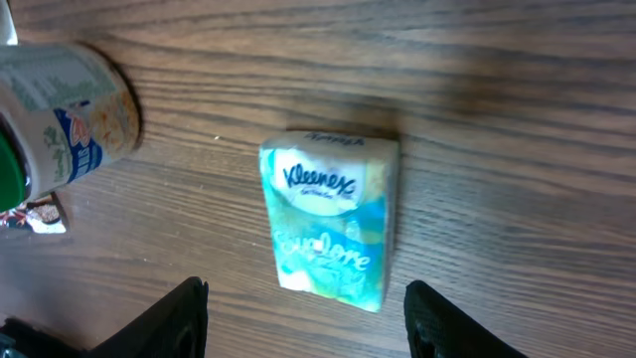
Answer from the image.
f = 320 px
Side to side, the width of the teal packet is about 5.2 centimeters.
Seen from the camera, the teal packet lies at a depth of 12.0 centimeters.
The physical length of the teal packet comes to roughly 7.3 centimeters.
